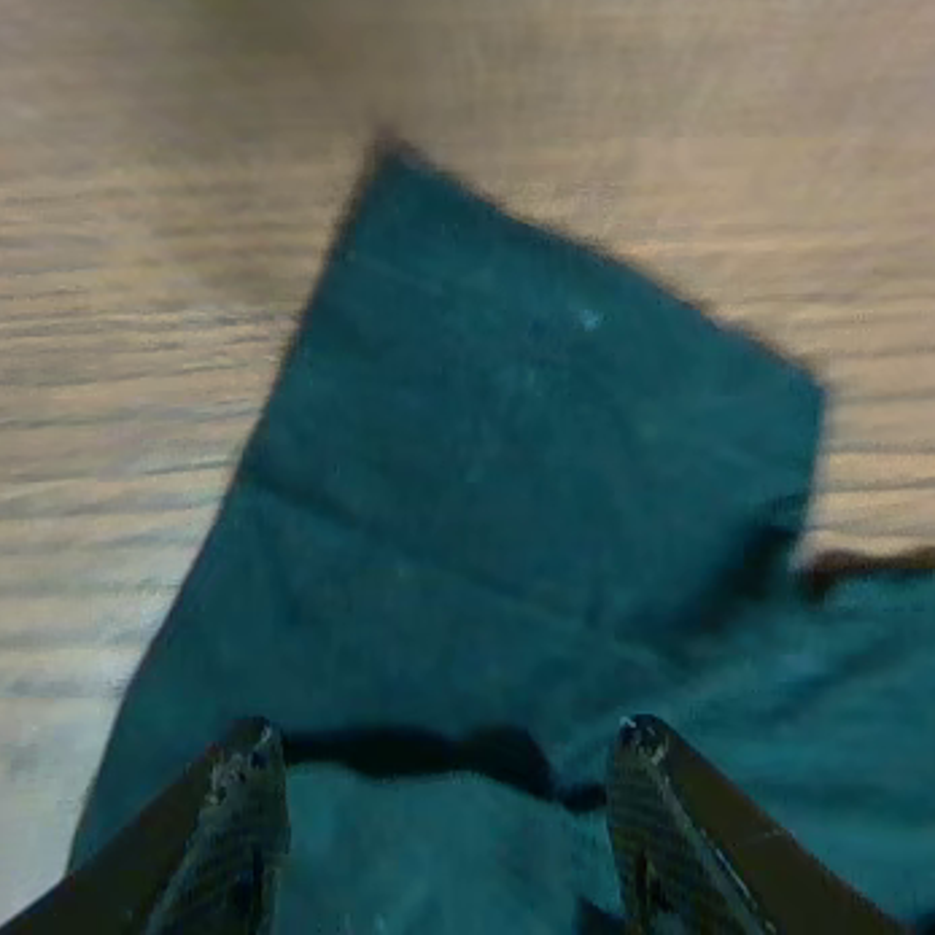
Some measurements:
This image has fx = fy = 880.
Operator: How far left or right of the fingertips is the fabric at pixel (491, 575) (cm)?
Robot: right by 1.1
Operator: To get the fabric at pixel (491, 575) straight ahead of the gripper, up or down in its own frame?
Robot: down
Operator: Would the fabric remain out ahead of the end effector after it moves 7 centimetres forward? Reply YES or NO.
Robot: YES
